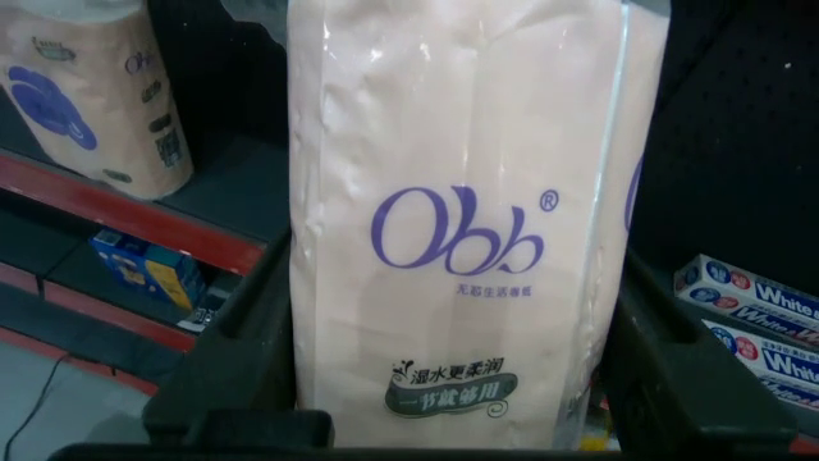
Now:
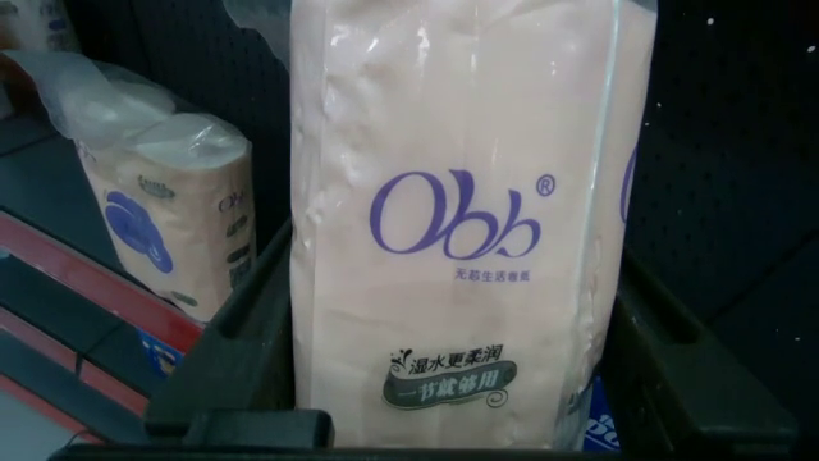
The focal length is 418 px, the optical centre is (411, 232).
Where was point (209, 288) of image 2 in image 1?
[139, 161]
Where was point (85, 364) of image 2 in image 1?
[47, 285]
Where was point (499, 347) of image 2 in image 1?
moved
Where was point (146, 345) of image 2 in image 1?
[104, 255]
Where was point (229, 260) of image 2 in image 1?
[152, 129]
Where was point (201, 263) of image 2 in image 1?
[122, 132]
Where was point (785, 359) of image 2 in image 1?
[680, 192]
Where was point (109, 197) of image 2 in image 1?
[11, 75]
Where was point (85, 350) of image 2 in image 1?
[44, 271]
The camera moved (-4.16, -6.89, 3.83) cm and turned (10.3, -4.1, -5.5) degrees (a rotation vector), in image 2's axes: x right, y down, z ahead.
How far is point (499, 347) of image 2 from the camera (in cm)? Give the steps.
In image 1: it moved, so can't triangulate
Depth by eye ~ 7.8 cm
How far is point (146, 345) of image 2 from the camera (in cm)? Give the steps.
In image 1: (104, 255)
Lens distortion: small
Corrected for the turn = (104, 255) rotated by (-10.3, 4.1, 5.5) degrees = (138, 301)
Shift in y = 301 - 345 = -44 px
Pixels from centre = 301 - 232 = 69 px
Depth = (focal length * move down - pixels from centre * move ahead) / shift = (418 * (-6.89) - 69 * 3.83) / (-44) = (-2880.02 - 264.27) / (-44) = -3144.29 / (-44) = 71.5 cm
